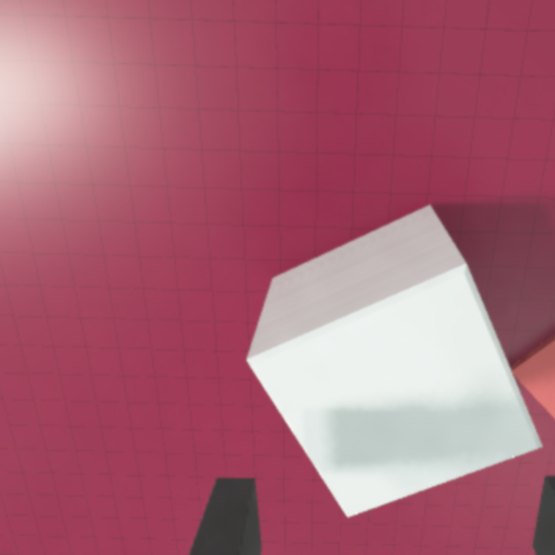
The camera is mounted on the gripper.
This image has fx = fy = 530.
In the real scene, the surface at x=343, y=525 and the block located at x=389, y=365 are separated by 11.3 cm, point to point.
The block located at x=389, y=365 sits 11.2 cm from the camera.
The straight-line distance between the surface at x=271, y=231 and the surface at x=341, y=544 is 12.6 cm.
